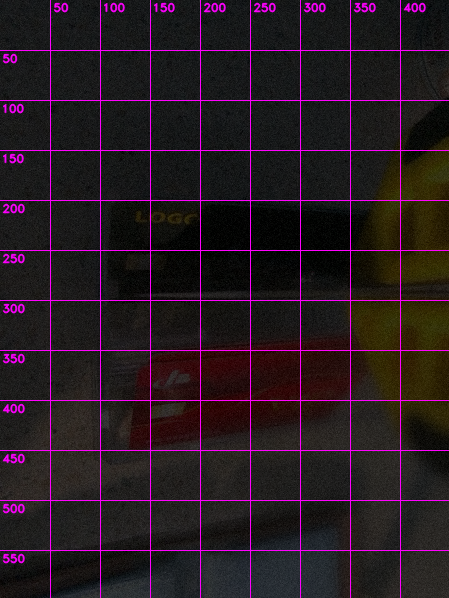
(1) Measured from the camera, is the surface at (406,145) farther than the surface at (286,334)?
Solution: No.
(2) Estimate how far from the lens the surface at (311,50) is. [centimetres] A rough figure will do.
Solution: Approximately 18 cm.
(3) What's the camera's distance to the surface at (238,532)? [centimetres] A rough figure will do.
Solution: Approximately 15 cm.
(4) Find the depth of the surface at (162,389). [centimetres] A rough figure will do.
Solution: Approximately 11 cm.
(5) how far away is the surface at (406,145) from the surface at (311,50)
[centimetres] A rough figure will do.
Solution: Approximately 15 cm.
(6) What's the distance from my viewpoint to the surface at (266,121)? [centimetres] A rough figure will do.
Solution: Approximately 17 cm.
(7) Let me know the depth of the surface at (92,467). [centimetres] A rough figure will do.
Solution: Approximately 13 cm.
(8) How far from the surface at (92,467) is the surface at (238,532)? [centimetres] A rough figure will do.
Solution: Approximately 7 cm.
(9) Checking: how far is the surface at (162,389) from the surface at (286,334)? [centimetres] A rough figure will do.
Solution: Approximately 4 cm.
